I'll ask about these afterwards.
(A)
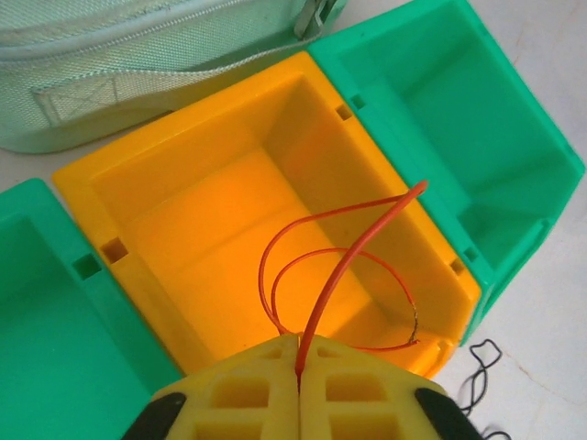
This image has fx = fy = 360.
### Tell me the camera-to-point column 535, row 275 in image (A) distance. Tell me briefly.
It's about 289 millimetres away.

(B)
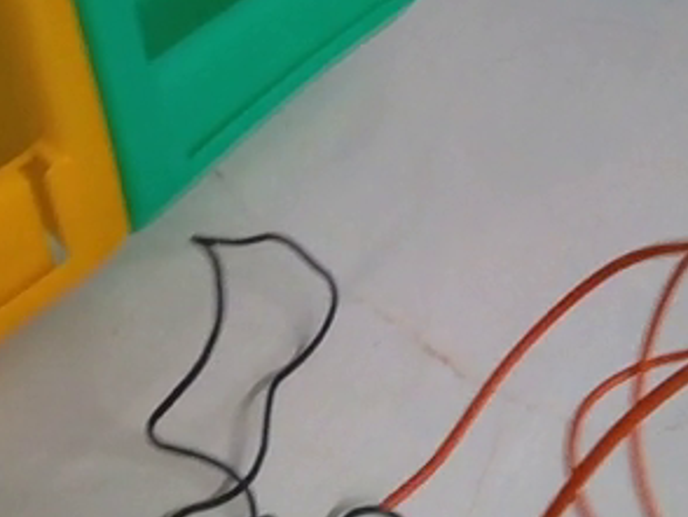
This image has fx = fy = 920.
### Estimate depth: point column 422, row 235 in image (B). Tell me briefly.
Maybe 260 millimetres.

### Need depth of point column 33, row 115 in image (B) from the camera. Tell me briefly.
Looks like 154 millimetres.

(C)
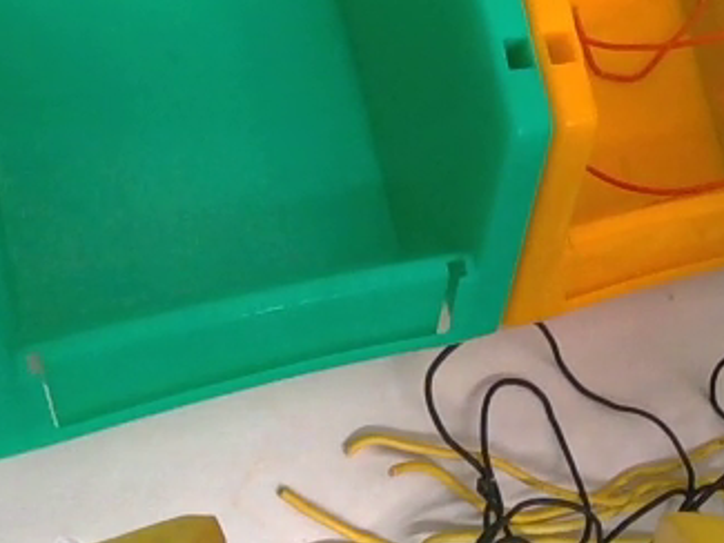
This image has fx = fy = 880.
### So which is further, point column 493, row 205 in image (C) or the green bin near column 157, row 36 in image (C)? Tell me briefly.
I think the green bin near column 157, row 36 in image (C).

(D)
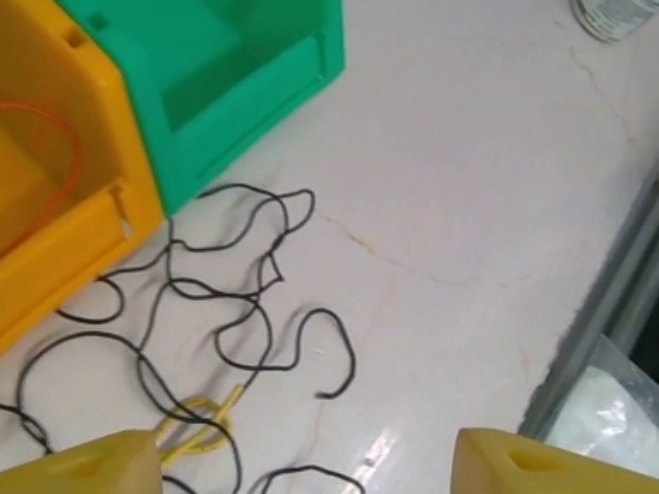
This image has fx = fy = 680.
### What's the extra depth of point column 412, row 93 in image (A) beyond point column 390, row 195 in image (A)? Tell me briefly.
Something like 95 millimetres.

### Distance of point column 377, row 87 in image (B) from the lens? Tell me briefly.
About 274 millimetres.

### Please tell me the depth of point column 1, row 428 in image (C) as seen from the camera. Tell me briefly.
It's about 178 millimetres away.

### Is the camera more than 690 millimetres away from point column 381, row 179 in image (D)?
No

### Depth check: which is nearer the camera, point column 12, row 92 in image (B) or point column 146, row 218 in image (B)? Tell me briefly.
Point column 12, row 92 in image (B) is closest.

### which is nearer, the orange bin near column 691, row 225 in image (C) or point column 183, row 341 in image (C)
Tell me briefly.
Closer: point column 183, row 341 in image (C)

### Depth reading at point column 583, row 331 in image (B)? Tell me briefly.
Around 278 millimetres.

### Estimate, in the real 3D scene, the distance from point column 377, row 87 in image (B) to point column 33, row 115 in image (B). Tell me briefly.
The distance is about 137 millimetres.

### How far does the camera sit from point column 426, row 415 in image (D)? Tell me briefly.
About 311 millimetres from the camera.

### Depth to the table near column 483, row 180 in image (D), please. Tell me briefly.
Depth: 377 millimetres.

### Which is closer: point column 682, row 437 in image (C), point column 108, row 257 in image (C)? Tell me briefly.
Point column 108, row 257 in image (C), I think.

